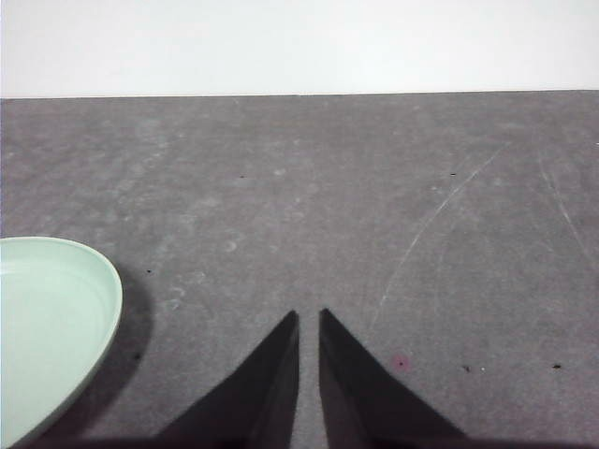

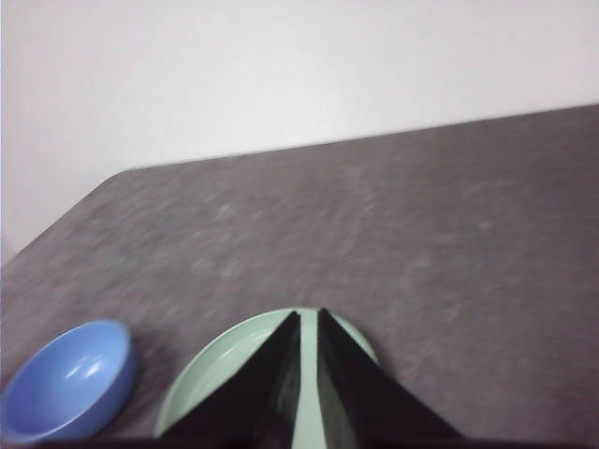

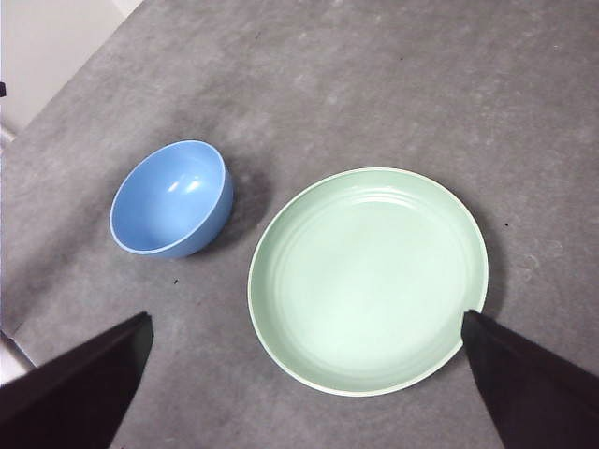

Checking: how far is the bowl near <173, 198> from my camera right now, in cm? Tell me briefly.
Estimated at 49.1 cm.
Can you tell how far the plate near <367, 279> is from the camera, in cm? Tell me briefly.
Its depth is about 36.7 cm.
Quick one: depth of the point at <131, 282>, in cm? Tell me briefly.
Close to 46.8 cm.
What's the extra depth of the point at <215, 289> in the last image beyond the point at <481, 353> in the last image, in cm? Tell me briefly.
By about 31.4 cm.
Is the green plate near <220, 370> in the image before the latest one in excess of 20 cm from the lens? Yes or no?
Yes
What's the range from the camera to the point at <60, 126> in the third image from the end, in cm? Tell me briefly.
That's 59.6 cm.
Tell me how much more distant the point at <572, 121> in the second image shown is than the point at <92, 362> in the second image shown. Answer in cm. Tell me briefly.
by 12.5 cm
